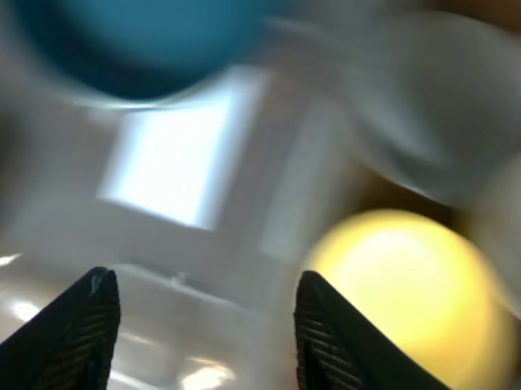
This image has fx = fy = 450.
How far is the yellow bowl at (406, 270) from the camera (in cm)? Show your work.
Real size ≈ 15.9 cm
Opposite edges: (349, 219), (511, 364)
Size in the image = √((511 - 349)² + (364 - 219)²) = 217 px
Depth = focal length × real size / size in the image = 450 × 15.9 / 217 = 33.0 cm
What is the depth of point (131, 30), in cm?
30.3
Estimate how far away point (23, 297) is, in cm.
31.3
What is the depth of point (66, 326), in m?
0.066
